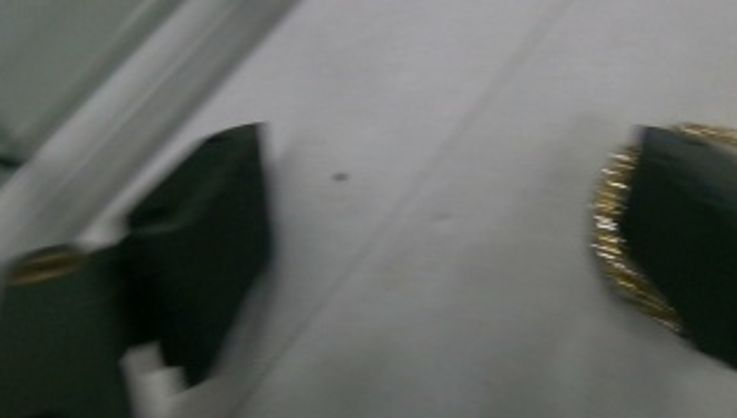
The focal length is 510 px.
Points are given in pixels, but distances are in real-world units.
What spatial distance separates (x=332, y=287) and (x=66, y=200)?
56 millimetres

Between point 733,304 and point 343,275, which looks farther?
point 343,275

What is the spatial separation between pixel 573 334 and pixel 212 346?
65mm

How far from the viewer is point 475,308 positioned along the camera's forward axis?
0.319 ft

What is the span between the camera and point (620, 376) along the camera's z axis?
93mm

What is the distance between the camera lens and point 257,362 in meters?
0.098

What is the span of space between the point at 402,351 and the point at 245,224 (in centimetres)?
3.8

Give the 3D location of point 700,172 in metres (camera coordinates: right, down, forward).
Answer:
(0.050, -0.005, 0.072)

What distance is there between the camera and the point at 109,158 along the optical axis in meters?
0.108

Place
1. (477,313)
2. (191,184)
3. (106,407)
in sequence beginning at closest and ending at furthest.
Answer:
(106,407)
(191,184)
(477,313)

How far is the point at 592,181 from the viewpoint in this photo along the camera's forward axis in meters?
0.100

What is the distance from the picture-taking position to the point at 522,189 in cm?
10.1

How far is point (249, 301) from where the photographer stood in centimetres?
10.1

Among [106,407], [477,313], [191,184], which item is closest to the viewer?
[106,407]

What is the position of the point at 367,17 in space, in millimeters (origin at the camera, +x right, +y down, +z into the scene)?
(0, -42, 111)

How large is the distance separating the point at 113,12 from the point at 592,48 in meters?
0.104

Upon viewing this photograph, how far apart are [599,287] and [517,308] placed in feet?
0.055

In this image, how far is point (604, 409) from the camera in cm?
9.2

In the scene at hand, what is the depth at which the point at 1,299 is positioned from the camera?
0.213ft

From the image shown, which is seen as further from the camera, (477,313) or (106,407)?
(477,313)

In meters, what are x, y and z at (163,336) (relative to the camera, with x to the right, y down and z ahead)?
(-0.027, 0.017, 0.071)

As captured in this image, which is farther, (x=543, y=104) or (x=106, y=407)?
(x=543, y=104)
